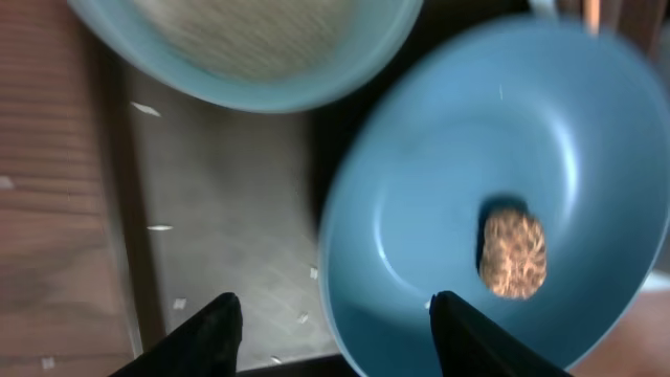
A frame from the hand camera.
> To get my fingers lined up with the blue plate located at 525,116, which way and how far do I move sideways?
The sideways correction needed to align the end effector with the blue plate located at 525,116 is 0.105 m to the right.
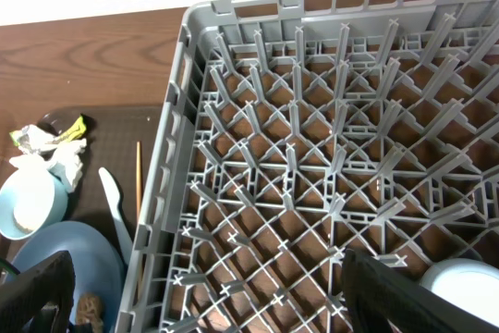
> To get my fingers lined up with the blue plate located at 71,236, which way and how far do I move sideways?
The sideways correction needed to align the end effector with the blue plate located at 71,236 is 0.207 m to the left.
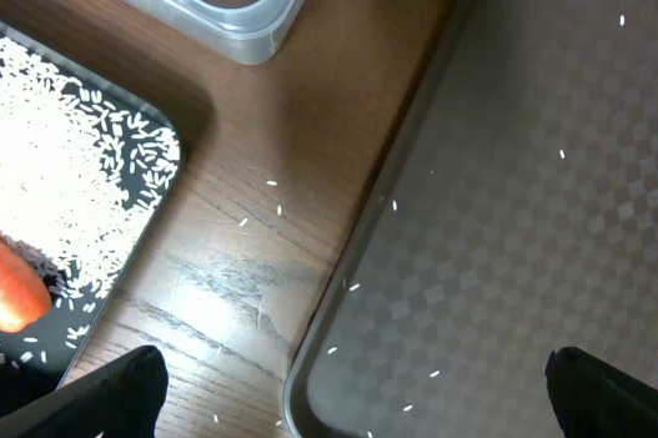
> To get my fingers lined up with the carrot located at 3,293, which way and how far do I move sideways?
The sideways correction needed to align the end effector with the carrot located at 3,293 is 0.183 m to the left.
